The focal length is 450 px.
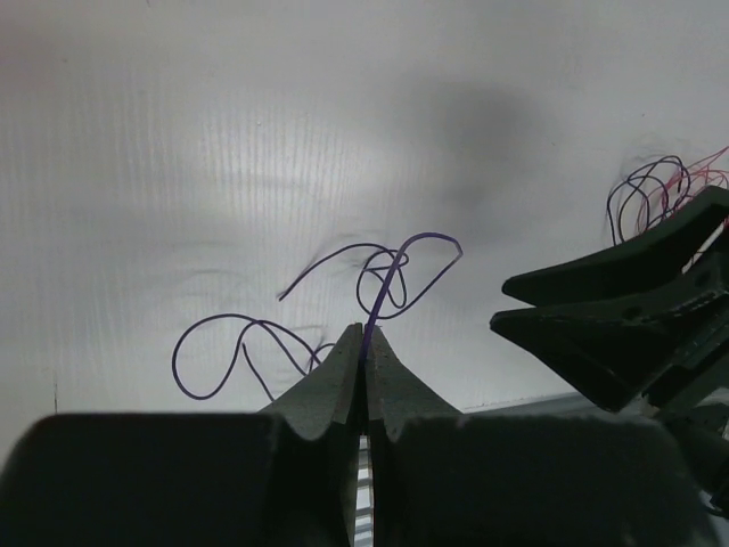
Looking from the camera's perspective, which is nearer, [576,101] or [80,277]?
[80,277]

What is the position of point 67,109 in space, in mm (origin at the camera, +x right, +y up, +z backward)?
(-144, 88, -228)

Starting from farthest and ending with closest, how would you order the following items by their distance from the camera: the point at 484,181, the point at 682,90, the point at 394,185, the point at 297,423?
the point at 682,90 > the point at 484,181 > the point at 394,185 > the point at 297,423

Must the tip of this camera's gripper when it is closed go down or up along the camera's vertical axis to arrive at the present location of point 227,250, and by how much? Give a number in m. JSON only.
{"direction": "up", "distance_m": 0.037}

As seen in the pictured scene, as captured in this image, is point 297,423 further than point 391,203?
No

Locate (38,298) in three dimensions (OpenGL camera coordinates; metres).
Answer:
(-0.173, -0.008, -0.250)

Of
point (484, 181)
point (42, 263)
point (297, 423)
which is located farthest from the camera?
point (484, 181)

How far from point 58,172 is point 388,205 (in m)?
0.19

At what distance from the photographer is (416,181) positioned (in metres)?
0.31

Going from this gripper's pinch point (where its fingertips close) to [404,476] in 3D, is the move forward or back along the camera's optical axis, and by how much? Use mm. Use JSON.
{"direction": "back", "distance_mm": 116}

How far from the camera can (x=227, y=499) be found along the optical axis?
0.100 feet

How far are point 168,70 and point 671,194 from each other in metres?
0.43

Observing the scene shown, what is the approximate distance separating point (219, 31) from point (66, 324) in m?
0.18

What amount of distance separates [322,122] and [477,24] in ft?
0.42

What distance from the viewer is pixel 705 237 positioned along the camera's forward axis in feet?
0.71

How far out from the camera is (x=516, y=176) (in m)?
0.34

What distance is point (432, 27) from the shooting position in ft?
0.93

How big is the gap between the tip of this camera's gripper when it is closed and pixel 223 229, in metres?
0.15

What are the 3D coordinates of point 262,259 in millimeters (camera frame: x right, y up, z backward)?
(-57, 15, -286)

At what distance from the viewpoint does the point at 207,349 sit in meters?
0.29

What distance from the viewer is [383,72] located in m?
0.28

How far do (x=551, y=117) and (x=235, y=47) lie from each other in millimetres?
233

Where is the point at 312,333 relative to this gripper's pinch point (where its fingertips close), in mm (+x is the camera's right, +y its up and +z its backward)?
(-26, -18, -164)

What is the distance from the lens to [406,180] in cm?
30.5

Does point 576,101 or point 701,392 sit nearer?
point 701,392

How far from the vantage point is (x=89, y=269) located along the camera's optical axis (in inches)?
10.00

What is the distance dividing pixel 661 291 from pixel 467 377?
19.7cm
